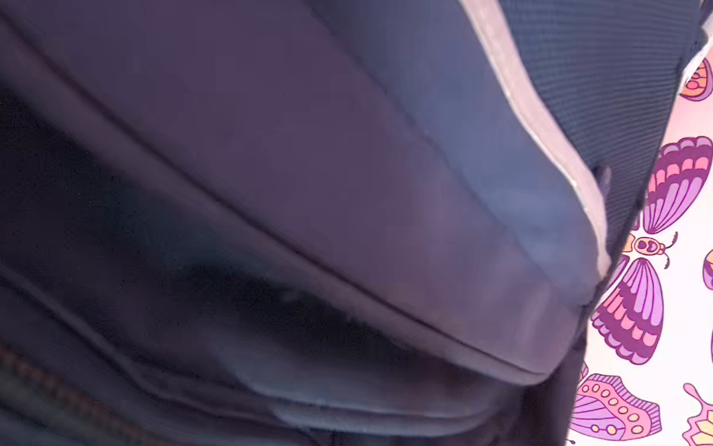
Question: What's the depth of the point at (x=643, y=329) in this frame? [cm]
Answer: 59.1

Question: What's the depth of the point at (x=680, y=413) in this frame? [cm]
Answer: 54.5

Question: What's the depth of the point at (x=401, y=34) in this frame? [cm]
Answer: 6.3

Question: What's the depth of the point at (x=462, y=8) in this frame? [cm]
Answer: 6.6

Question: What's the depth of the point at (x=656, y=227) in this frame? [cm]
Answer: 61.5

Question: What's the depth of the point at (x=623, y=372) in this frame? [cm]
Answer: 59.2

